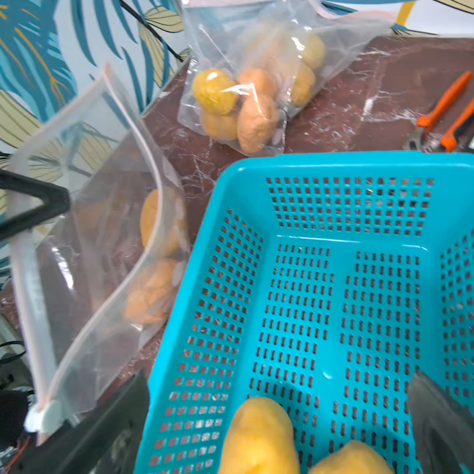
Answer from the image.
Left or right of the claw is the yellow potato at pixel (257, 450)? left
As viewed from the wrist camera, by how much is the yellow potato at pixel (257, 450) above or below the gripper's line, in cm? down: 14.9 centimeters
What is the distance that the fingertips are from the basket at pixel (358, 273), in cm? approx. 23.5 centimeters
Along the direction of approach, how far does the yellow potato at pixel (257, 450) lie ahead of the tips, in cm? approx. 5.5 centimeters
